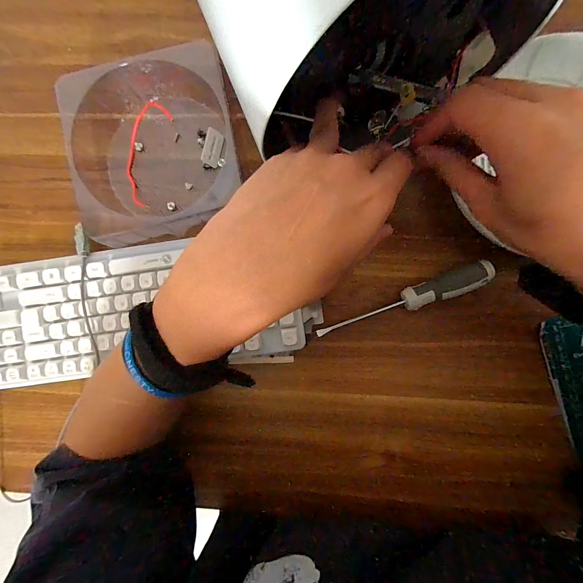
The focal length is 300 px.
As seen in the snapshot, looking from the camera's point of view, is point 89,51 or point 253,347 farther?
point 89,51

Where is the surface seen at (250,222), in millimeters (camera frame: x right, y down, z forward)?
(-19, -32, 140)

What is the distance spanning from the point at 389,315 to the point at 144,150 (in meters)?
0.325

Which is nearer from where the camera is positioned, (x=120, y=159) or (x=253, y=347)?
(x=253, y=347)

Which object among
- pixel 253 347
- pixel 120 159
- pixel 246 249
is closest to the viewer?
pixel 246 249

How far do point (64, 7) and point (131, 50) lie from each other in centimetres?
9.9

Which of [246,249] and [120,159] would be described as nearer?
[246,249]

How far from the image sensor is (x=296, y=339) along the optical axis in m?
0.300

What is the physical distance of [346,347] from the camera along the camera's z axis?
32.0cm

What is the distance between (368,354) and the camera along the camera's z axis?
32.0cm

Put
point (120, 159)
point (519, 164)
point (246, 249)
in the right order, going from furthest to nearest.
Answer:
point (120, 159) → point (519, 164) → point (246, 249)

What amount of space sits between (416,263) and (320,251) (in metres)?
0.203

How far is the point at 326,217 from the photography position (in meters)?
0.152

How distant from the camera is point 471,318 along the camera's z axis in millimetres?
318

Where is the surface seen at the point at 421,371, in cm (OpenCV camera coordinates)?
(13.8, 8.5, 31.7)

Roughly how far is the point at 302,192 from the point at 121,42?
36.2cm

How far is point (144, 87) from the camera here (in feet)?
1.058

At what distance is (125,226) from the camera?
1.095 feet

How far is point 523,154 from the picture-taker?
15.2 cm

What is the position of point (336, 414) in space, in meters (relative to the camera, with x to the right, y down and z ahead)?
(0.049, 0.133, 0.323)

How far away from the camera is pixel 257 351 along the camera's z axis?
0.996ft

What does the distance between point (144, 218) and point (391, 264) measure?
0.910 feet
